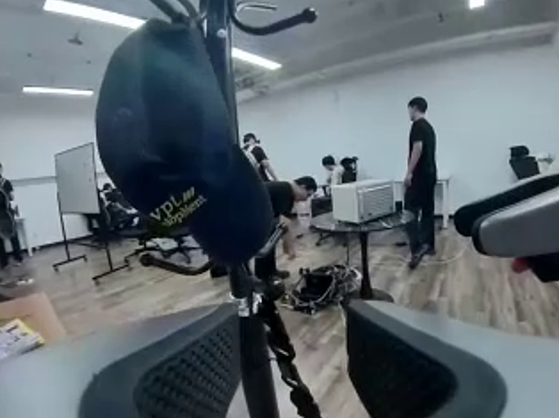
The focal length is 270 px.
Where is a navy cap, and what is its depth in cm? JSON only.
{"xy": [170, 152], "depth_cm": 23.3}
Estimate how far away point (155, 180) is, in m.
0.233
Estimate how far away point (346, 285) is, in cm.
234.3
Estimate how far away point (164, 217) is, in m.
0.259
